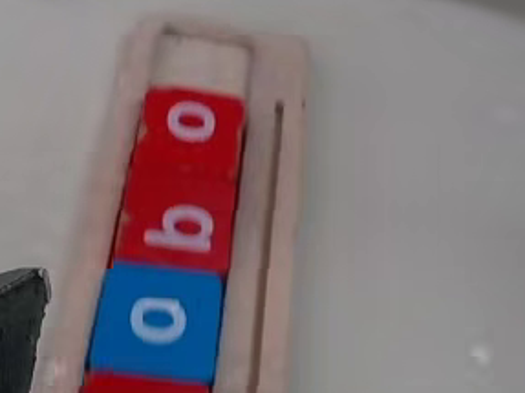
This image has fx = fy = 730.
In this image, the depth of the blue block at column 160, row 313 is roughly 18 cm.
